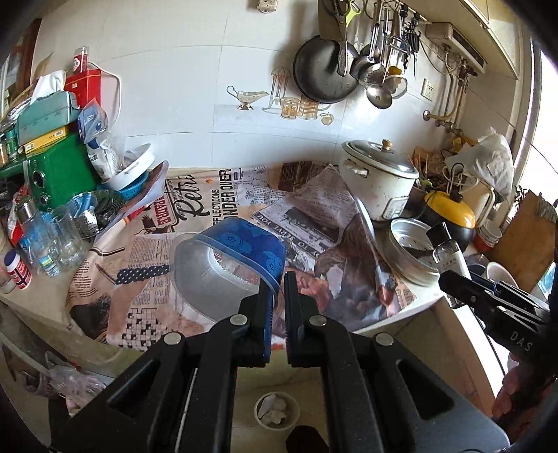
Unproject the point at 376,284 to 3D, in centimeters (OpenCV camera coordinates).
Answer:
(21.2, 13.0, 42.5)

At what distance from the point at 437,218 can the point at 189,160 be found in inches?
32.85

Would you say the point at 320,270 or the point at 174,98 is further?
the point at 174,98

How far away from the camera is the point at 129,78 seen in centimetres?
41.9

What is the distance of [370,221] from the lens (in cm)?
55.3

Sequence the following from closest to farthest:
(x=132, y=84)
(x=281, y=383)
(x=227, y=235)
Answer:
(x=227, y=235), (x=132, y=84), (x=281, y=383)

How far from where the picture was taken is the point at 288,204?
641 millimetres

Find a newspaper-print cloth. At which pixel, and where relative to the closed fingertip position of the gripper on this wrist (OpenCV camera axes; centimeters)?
[195, 209], offset (-22.9, -7.8, 42.5)

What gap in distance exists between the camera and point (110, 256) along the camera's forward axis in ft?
1.20

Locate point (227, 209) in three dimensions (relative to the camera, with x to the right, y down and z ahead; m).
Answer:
(-0.142, -0.043, 0.577)

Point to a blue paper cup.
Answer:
(232, 260)

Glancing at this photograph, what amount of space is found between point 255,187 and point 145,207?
0.35 m

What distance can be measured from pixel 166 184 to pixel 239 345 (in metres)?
0.69

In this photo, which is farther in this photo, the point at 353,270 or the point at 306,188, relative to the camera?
the point at 306,188

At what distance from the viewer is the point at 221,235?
0.12m

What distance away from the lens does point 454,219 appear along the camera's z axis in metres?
0.51

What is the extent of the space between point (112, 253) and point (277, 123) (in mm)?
604

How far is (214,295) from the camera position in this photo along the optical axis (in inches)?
5.80

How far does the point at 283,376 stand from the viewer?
2.037 ft
